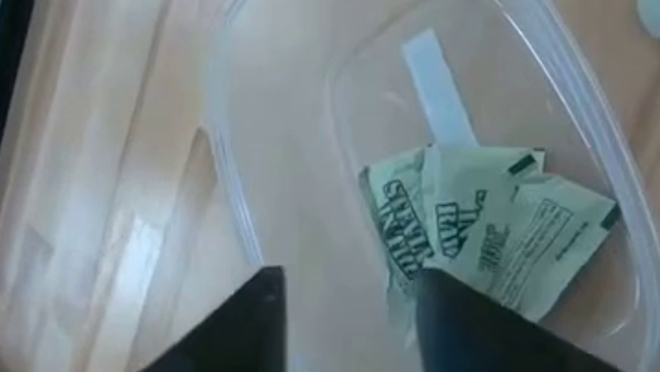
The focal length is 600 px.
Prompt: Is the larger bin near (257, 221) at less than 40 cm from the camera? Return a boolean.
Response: true

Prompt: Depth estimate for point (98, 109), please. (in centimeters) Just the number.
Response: 30.4

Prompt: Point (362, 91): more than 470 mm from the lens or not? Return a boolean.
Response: false

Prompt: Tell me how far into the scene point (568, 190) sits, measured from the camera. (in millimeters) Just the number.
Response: 157

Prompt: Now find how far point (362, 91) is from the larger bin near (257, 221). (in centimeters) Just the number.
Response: 6.6

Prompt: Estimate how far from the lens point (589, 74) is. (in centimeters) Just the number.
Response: 16.1

